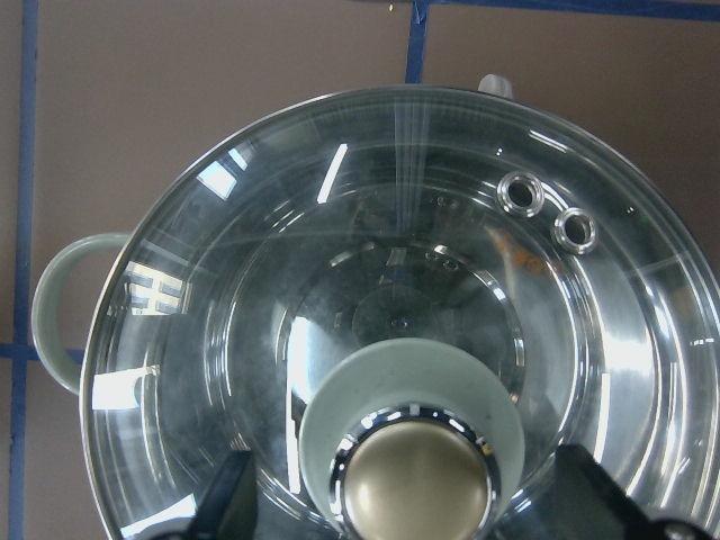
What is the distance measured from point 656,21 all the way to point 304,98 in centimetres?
21.4

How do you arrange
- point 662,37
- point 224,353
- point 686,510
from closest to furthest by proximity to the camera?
point 686,510
point 224,353
point 662,37

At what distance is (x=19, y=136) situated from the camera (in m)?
0.33

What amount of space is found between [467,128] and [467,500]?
0.425 feet

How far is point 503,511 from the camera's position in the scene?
0.504 feet

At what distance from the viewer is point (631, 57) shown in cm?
30.7

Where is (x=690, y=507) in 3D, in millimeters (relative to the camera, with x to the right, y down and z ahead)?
(119, 89, 190)

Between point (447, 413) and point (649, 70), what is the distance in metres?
0.27

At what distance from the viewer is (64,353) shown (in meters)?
0.22

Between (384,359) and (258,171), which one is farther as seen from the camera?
(258,171)

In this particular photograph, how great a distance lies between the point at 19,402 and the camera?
0.34m

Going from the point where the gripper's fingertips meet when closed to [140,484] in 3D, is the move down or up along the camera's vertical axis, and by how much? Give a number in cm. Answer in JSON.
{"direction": "down", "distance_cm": 2.6}

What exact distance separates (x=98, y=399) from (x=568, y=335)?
0.686ft

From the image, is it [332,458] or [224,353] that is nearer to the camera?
[332,458]

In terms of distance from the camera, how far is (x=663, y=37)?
12.05 inches

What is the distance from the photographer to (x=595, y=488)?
121mm

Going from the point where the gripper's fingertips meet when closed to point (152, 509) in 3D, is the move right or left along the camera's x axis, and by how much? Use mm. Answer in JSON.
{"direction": "left", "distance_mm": 96}

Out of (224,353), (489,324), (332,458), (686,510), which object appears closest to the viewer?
(332,458)

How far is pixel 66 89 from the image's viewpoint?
0.32m

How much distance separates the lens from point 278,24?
315mm

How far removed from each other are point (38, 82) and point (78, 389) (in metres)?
0.22

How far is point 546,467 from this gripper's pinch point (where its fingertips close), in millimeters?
142

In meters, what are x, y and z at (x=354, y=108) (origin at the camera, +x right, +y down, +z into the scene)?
(-0.004, -0.058, 0.190)

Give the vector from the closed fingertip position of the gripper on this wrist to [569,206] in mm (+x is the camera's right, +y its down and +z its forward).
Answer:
(69, -84, 44)

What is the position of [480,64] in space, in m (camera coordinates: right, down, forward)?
(0.068, -0.121, 0.311)

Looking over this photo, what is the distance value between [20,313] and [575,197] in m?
0.34
